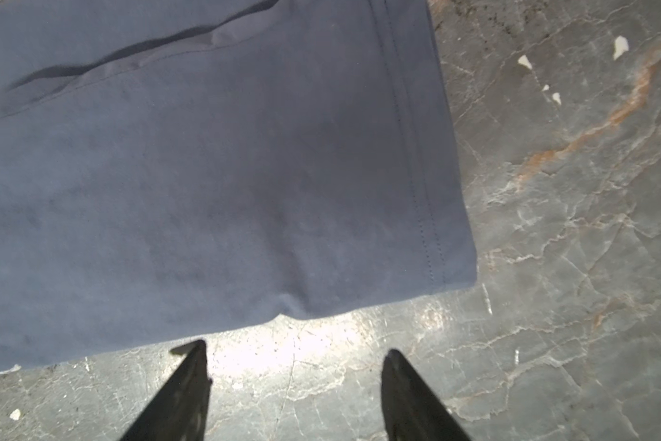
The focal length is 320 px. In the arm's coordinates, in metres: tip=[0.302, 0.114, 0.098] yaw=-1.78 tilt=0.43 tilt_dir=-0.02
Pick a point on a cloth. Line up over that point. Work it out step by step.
Cloth: pixel (159, 149)
Where the gripper would land: (307, 267)
Gap right in the image: about -0.083 m
Gap up in the image: about 0.062 m
Image right, in the arm's axes = (cos(yaw), sin(yaw)) = (cos(-1.78), sin(-1.78)) = (-0.208, -0.978)
Image up, in the arm's axes = (-sin(yaw), cos(yaw)) = (0.978, -0.208)
Move = gap right * image right + gap up * image up = -0.083 * (-0.208, -0.978) + 0.062 * (0.978, -0.208) = (0.078, 0.068) m
New position = tip + move = (0.302, 0.114) + (0.078, 0.068) = (0.380, 0.182) m
Length of the move = sqrt(0.078^2 + 0.068^2) = 0.103 m
Already lined up (within 0.02 m)? 0.103 >= 0.02, so no
